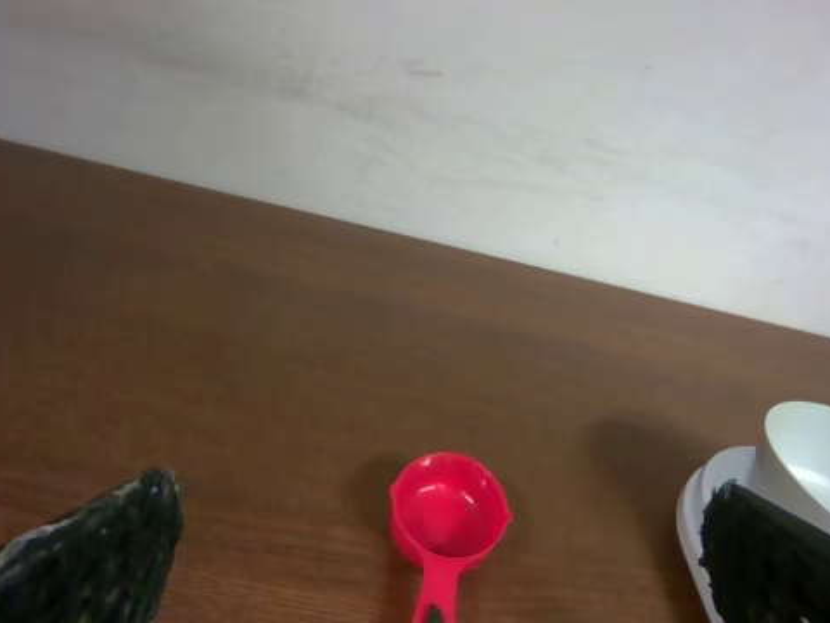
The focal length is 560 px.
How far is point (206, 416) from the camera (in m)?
0.325
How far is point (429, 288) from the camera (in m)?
0.531
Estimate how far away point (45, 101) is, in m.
0.566
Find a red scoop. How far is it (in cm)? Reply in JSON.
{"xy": [448, 518], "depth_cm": 29.6}
